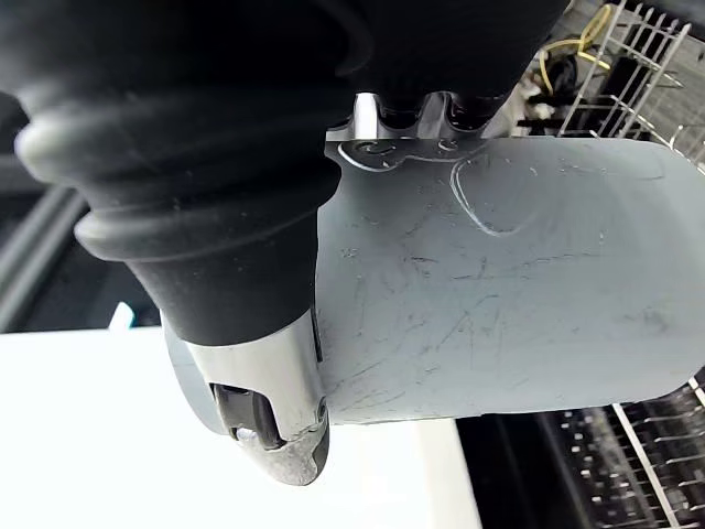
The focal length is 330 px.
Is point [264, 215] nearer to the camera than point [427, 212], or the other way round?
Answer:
point [264, 215]
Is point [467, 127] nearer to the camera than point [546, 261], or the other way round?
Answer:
point [546, 261]
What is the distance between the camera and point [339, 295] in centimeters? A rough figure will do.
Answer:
8
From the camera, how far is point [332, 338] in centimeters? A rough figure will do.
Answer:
8
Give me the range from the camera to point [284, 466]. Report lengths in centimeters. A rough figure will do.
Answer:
8
